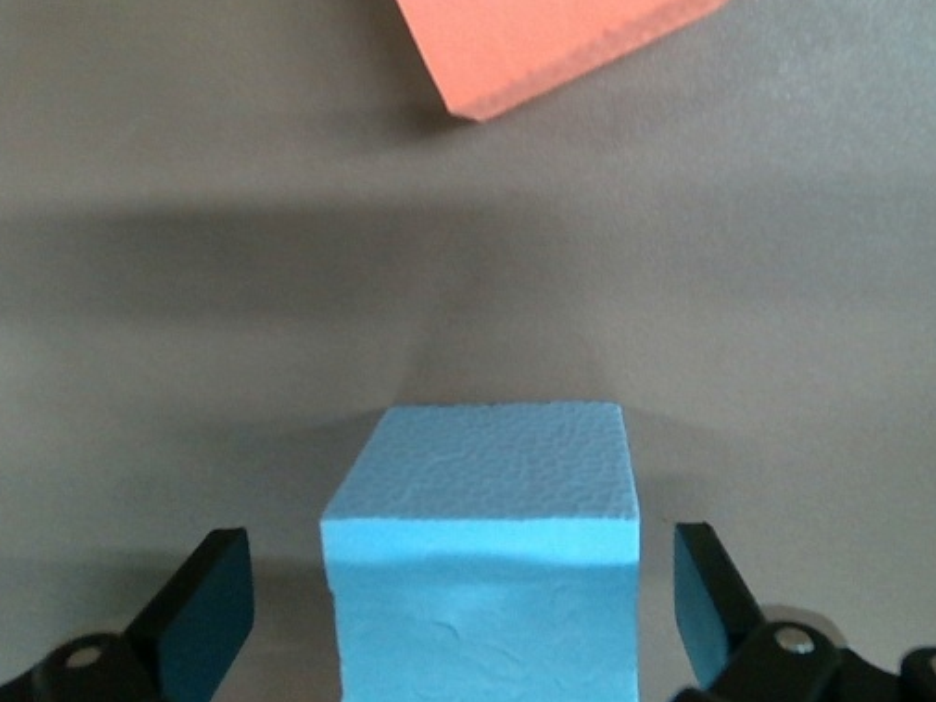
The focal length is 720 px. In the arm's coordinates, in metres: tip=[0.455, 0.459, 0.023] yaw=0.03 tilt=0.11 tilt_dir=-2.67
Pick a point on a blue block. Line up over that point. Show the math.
Blue block: pixel (479, 528)
Where the gripper would land: (463, 537)
Gap right in the picture ≈ 0.009 m
Gap up in the picture ≈ 0.022 m
Picture right, in the arm's axes = (cos(yaw), sin(yaw)) = (cos(0.03), sin(0.03)) = (1.000, 0.030)
Picture up, in the arm's axes = (-sin(yaw), cos(yaw)) = (-0.030, 1.000)
Move = gap right × picture right + gap up × picture up = 0.009 × (1.000, 0.030) + 0.022 × (-0.030, 1.000) = (0.008, 0.022) m
New position = tip + move = (0.455, 0.459) + (0.008, 0.022) = (0.463, 0.481) m
Distance to move = √(0.008² + 0.022²) = 0.023 m
Lined up before the move (within 0.02 m)? 0.023 ≥ 0.02, so no
